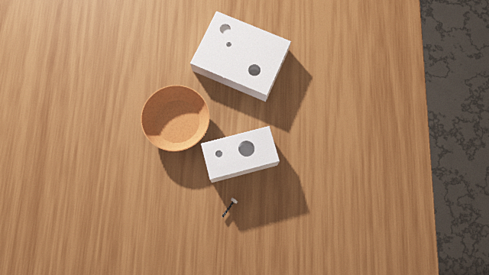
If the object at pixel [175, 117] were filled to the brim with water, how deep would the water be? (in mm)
19 millimetres.

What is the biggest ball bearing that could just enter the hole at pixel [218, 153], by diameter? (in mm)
9 millimetres.

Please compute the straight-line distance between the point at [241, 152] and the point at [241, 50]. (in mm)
140 millimetres.

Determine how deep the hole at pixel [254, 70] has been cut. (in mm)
19 millimetres.

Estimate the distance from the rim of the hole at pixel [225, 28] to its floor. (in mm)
4 millimetres.

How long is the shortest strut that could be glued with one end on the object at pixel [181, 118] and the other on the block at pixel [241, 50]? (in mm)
31 millimetres.

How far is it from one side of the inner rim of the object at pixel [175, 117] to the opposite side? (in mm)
88 millimetres.

